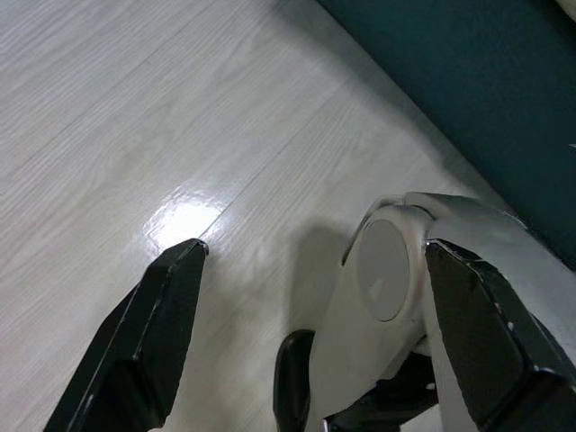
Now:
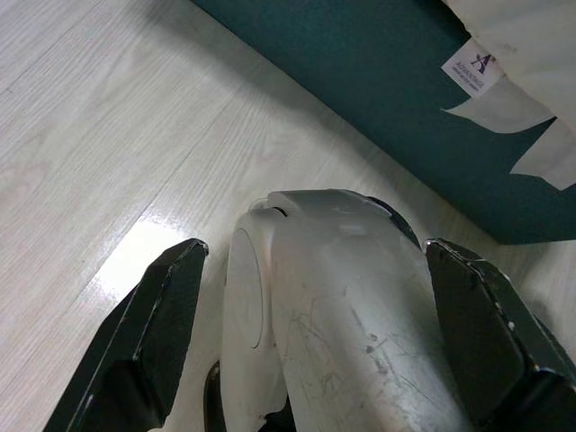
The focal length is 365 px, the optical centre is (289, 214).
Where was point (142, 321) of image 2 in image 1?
on the gripper
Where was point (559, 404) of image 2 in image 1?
on the gripper
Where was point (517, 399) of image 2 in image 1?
on the gripper
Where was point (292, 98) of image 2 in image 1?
[391, 99]
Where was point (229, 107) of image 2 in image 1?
[333, 100]
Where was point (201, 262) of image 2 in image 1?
on the gripper
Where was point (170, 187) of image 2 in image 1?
[271, 168]
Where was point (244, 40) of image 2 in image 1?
[355, 37]
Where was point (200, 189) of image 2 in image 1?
[297, 173]
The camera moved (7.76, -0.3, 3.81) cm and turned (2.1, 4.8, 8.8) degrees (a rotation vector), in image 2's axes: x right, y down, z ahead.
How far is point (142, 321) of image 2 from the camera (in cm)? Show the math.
Same point in image 1: it moves with the camera, so can't triangulate
Depth ≈ 7.2 cm
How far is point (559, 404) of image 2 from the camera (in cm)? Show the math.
Same point in image 1: it moves with the camera, so can't triangulate
Depth ≈ 6.7 cm
